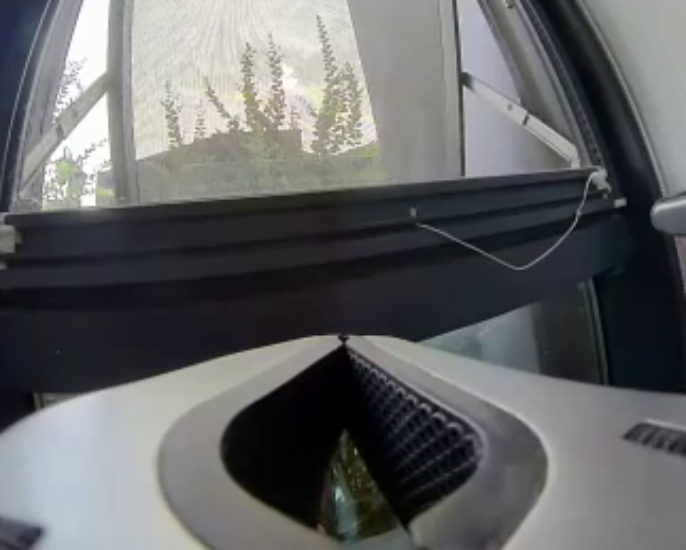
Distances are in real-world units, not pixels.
The spot at 534,49 and the spot at 103,385 sit about 66.5 centimeters from each other.
In terms of distance to the camera, between the spot at 534,49 and the spot at 385,287 the larger belongs to the spot at 534,49.
The distance from the spot at 145,122 to the spot at 385,287 is 50.4 centimeters.
Out of the spot at 103,385 and the spot at 644,277, closest to the camera is the spot at 103,385.
